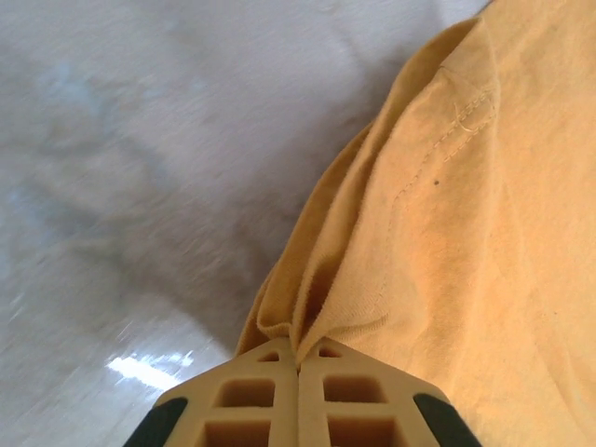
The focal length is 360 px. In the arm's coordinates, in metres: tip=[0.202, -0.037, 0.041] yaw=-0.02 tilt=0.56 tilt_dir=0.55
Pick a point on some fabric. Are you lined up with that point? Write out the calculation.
Fabric: at (447, 213)
Where the gripper would land: (257, 313)
Gap right in the picture ≈ 0.068 m
Gap up in the picture ≈ 0.030 m
Picture right, in the arm's axes = (cos(yaw), sin(yaw)) = (cos(-0.02), sin(-0.02)) = (1.000, -0.020)
Picture up, in the arm's axes = (-sin(yaw), cos(yaw)) = (0.020, 1.000)
Move = gap right × picture right + gap up × picture up = 0.068 × (1.000, -0.020) + 0.030 × (0.020, 1.000) = (0.069, 0.029) m
Goal = tip + move = (0.202, -0.037) + (0.069, 0.029) = (0.271, -0.008) m
Distance to move = √(0.069² + 0.029²) = 0.075 m
Lined up (within 0.02 m)? 0.075 ≥ 0.02, so no
